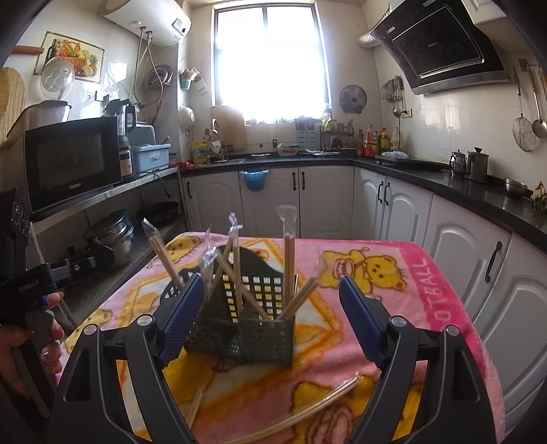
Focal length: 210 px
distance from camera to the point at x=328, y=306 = 36 cm
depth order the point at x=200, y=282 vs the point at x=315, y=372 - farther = the point at x=315, y=372
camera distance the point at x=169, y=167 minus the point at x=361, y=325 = 126 cm
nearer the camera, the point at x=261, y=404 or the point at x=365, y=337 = the point at x=365, y=337
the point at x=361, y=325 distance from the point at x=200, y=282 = 9 cm
